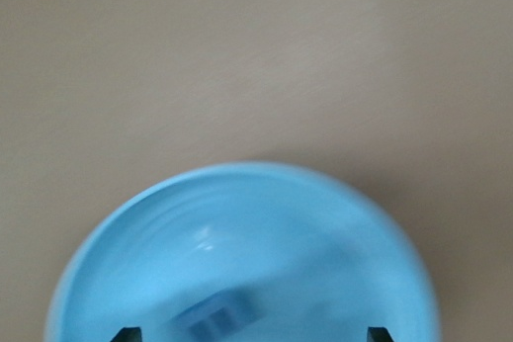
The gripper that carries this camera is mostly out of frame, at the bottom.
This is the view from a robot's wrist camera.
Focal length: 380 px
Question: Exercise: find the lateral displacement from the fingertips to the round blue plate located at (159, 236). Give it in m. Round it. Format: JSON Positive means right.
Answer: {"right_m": -0.05}

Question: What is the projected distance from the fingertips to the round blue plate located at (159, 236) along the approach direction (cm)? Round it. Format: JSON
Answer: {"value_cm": 4}

